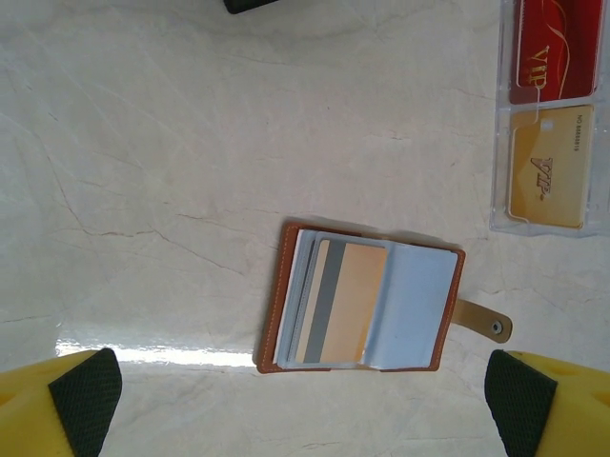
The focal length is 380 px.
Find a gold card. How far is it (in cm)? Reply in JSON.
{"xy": [551, 145], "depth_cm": 27.9}
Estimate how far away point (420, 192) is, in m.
0.28
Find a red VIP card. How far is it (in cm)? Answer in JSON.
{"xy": [556, 30], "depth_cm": 26.4}
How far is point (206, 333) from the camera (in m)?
0.24
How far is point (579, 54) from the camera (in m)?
0.26
